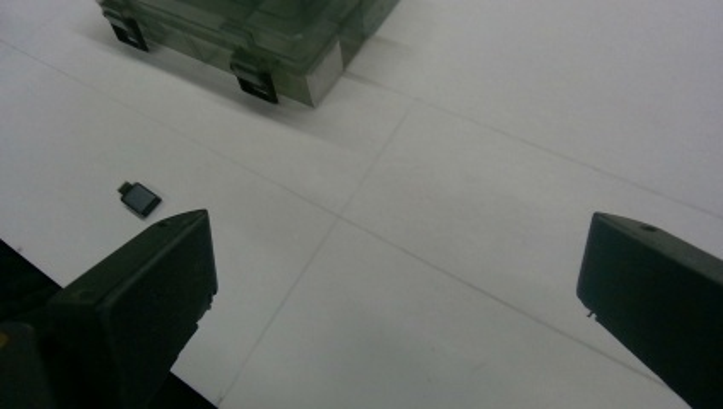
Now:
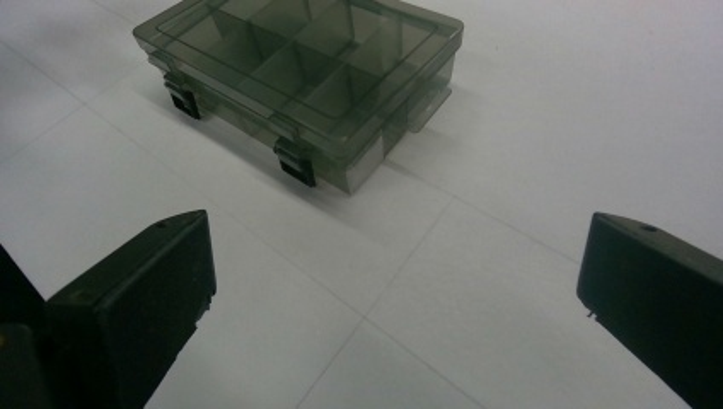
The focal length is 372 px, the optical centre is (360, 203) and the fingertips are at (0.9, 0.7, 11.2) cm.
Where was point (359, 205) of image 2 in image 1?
[323, 116]
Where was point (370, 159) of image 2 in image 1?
[330, 67]
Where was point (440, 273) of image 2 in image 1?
[408, 168]
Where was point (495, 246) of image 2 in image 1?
[458, 139]
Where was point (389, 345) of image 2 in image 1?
[365, 237]
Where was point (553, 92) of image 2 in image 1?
out of view
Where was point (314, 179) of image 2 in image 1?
[276, 95]
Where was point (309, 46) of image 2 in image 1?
out of view
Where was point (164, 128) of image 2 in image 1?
[110, 64]
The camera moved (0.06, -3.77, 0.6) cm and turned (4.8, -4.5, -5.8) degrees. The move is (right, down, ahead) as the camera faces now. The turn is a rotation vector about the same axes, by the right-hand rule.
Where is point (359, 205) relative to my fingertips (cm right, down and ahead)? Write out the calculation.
In image 1: (323, 116)
Lens distortion: small
Corrected for the turn = (323, 116) rotated by (-4.8, 4.5, 5.8) degrees = (360, 147)
Disparity in y = 147 - 205 = -58 px
Pixels from centre = 147 - 203 = -56 px
Depth = (focal length · move down - pixels from centre · move ahead) / disparity = (372 · (-3.77) - (-56) · 0.6) / (-58) = (-1402.44 - (-33.6)) / (-58) = -1368.84 / (-58) = 23.6 cm
Right of the camera = (x - centre x) · depth / focal length = (359 - 360) · 23.6 / 372 = -0.1 cm
Down from the camera = (y - centre y) · depth / focal length = (205 - 203) · 23.6 / 372 = 0.1 cm
From the fingertips = (right, down, depth) - fingertips = (-0.1, 0.1, 23.6) - (0.9, 0.7, 11.2) = (-1.0, -0.6, 12.4) cm
If I closed now, would that point be between the fingertips? no
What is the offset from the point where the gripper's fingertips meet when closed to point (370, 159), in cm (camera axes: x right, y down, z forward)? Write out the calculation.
In image 1: (330, 67)
Lens distortion: small
Corrected for the turn = (330, 67) rotated by (-4.8, 4.5, 5.8) degrees = (372, 101)
Disparity in y = 101 - 159 = -58 px
Pixels from centre = 101 - 203 = -102 px
Depth = (focal length · move down - pixels from centre · move ahead) / disparity = (372 · (-3.77) - (-102) · 0.6) / (-58) = (-1402.44 - (-61.2)) / (-58) = -1341.24 / (-58) = 23.1 cm
Right of the camera = (x - centre x) · depth / focal length = (370 - 360) · 23.1 / 372 = 0.6 cm
Down from the camera = (y - centre y) · depth / focal length = (159 - 203) · 23.1 / 372 = -2.7 cm
From the fingertips = (right, down, depth) - fingertips = (0.6, -2.7, 23.1) - (0.9, 0.7, 11.2) = (-0.3, -3.4, 11.9) cm
If I closed now, would that point be between the fingertips? no
